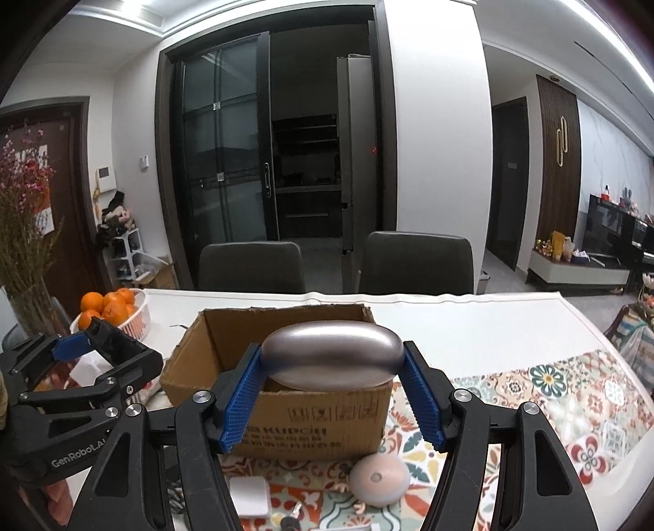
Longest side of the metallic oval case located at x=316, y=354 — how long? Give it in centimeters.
5.8 cm.

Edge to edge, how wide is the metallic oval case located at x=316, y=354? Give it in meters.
0.028 m.

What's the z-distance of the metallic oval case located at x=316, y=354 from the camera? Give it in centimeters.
9.1 cm.

